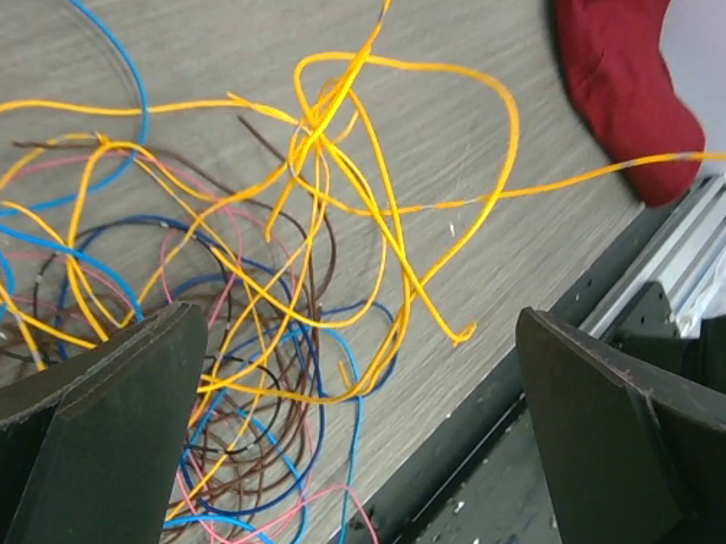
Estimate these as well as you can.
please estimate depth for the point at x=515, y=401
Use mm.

402

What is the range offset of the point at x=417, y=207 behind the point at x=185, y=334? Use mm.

216

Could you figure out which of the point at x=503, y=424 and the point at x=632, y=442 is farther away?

point at x=503, y=424

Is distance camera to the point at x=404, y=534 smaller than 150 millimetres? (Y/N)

N

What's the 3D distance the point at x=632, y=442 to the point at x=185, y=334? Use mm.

97

